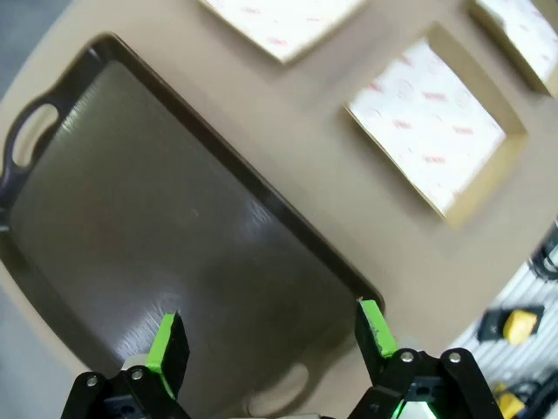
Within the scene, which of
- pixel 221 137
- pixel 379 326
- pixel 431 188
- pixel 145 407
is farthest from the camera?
pixel 431 188

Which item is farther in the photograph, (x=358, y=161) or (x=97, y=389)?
(x=358, y=161)

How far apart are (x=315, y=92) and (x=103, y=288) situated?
28.1 centimetres

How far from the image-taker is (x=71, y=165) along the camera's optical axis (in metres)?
0.27

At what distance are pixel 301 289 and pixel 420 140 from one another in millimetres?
174

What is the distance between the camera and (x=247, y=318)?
11.14 inches

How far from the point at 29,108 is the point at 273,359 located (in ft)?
1.18

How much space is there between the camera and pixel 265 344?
286mm

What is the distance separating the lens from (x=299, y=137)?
26.6 centimetres

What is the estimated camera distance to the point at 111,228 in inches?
10.90

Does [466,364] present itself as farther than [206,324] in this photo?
No

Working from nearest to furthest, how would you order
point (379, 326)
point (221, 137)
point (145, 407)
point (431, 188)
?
point (145, 407) < point (379, 326) < point (221, 137) < point (431, 188)

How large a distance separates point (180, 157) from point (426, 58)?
0.813ft

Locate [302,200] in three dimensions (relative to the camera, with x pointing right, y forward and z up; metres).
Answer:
(0.021, 0.272, 0.012)

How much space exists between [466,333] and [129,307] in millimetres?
490

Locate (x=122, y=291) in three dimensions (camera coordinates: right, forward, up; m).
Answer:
(-0.156, 0.284, -0.078)

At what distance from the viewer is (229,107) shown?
0.871 ft

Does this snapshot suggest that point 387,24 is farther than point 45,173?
No

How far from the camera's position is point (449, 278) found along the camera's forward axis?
27.6cm

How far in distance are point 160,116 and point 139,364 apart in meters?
0.23

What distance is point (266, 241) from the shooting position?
0.898 feet

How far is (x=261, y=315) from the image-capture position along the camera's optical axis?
282 millimetres

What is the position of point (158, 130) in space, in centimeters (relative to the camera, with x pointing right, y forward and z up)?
(-10.9, 26.5, 7.5)
